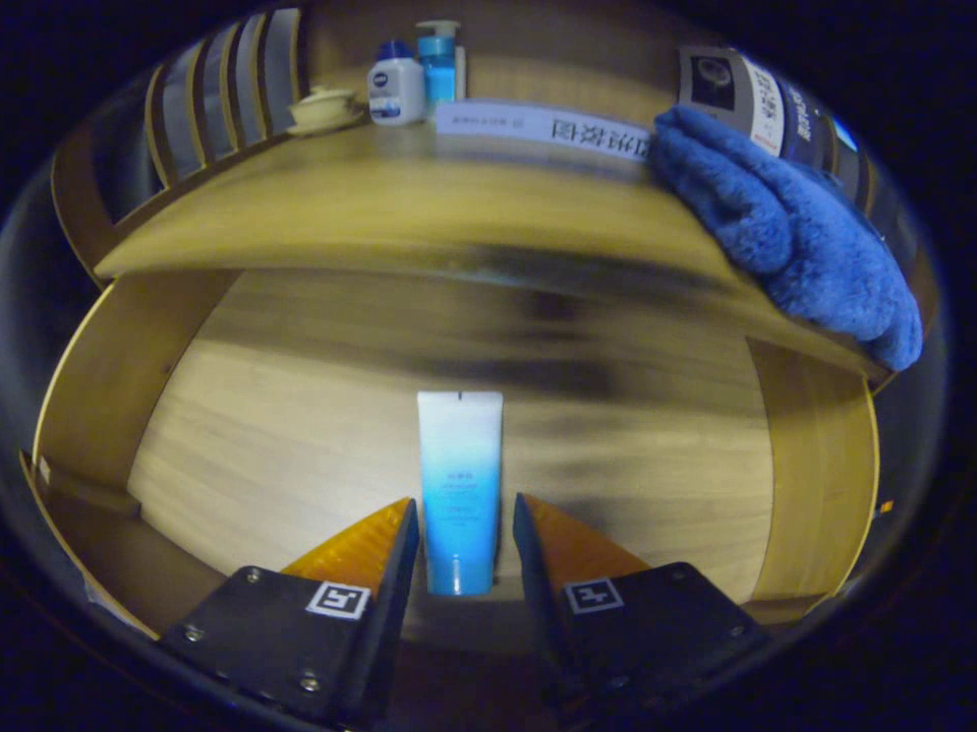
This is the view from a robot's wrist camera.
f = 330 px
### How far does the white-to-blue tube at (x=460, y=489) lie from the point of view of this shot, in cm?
13.0 centimetres.

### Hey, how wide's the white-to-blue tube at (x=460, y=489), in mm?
33 millimetres.

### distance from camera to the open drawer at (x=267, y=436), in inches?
6.5 inches.

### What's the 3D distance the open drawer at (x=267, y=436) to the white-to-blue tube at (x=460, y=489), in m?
0.119 metres.

